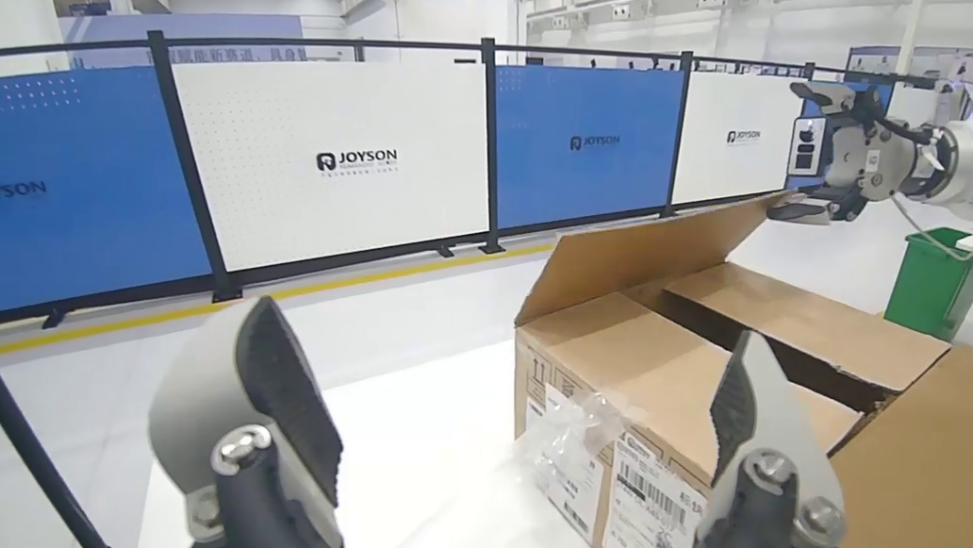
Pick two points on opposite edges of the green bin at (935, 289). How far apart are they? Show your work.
Actual span ≈ 28.4 cm
Edge pixels: (898, 275), (972, 301)
Span in pixels = √((972 - 898)² + (301 - 275)²) = 78 px
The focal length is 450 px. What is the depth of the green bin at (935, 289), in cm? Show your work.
Depth = focal length × actual span / span in pixels = 450 × 28.4 / 78 = 163.8 cm
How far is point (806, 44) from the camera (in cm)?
520.4
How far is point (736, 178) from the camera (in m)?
3.530
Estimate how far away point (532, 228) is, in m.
2.935
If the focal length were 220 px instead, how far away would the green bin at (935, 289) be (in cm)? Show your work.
Depth = focal length × actual span / span in pixels = 220 × 28.4 / 78 = 80.1 cm
